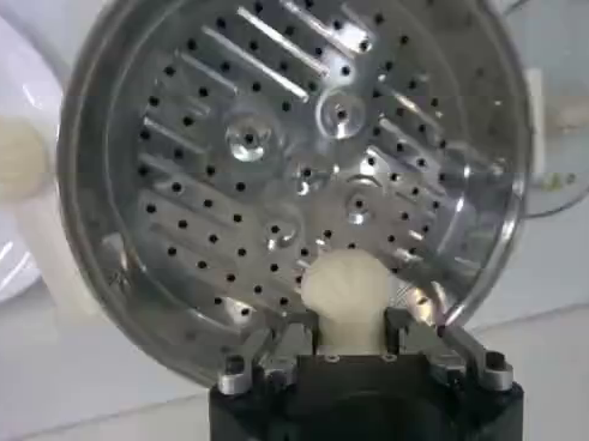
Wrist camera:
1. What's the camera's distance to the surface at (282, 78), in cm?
28.5
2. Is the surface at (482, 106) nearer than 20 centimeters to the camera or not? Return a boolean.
false
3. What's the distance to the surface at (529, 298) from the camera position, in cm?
56.3
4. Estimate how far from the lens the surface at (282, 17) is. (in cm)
27.4
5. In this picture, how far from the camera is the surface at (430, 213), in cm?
33.0
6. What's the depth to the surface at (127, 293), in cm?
25.7
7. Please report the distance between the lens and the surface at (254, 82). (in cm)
28.3
